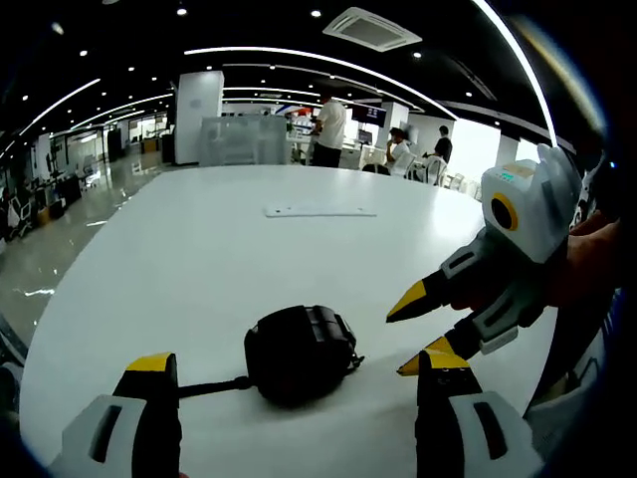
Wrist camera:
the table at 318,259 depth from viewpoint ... 346 millimetres
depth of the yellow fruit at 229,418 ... Not visible
